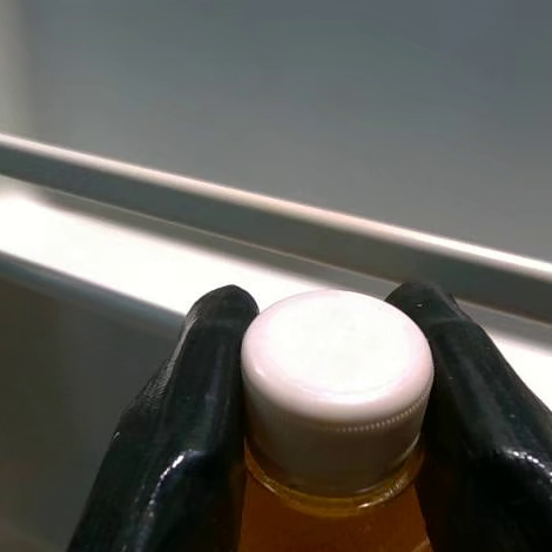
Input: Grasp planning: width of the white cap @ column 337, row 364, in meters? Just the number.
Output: 0.025
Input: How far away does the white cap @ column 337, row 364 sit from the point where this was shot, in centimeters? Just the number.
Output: 6.6
